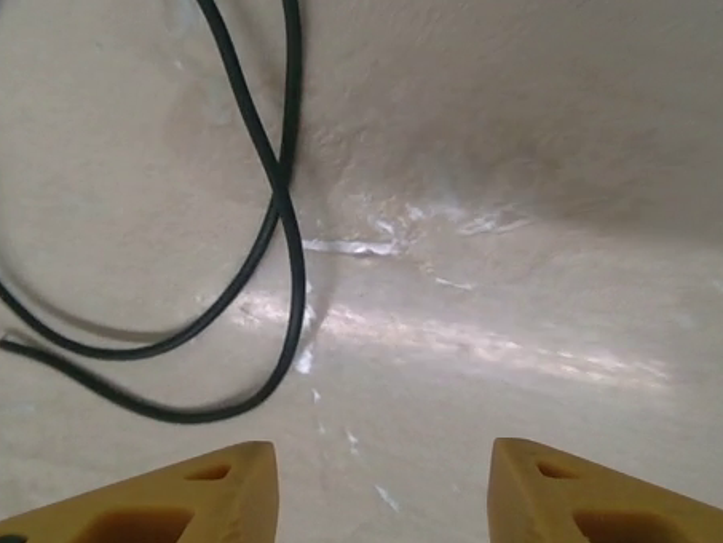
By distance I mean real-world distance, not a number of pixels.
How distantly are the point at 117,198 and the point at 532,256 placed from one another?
10.2cm

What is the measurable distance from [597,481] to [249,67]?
4.19 inches

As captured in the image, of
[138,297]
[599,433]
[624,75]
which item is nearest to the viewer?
[624,75]

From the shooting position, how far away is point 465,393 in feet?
0.495

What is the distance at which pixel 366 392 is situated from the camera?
6.24 inches

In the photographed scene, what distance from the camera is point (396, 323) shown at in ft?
0.490

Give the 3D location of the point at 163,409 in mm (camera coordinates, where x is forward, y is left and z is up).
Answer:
(179, 55, -38)

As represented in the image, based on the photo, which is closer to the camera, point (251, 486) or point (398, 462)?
point (251, 486)

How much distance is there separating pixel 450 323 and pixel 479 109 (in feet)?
0.161

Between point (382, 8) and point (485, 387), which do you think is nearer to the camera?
point (382, 8)

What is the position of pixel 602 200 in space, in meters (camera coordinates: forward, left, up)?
(0.126, -0.049, 0.015)

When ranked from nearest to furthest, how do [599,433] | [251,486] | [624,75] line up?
1. [251,486]
2. [624,75]
3. [599,433]

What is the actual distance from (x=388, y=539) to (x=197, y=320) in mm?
78

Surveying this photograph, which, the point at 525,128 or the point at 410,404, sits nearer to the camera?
the point at 525,128

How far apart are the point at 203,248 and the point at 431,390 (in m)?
0.066

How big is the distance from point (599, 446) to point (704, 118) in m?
0.077

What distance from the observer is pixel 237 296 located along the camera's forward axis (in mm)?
159

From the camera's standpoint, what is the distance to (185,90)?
14.3cm

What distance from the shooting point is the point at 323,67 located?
0.132 m

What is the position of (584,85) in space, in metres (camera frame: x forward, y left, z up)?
(0.120, -0.044, 0.036)

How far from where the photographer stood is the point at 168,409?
17.8 cm

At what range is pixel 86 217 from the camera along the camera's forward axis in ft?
0.534

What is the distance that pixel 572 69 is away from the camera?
119 mm
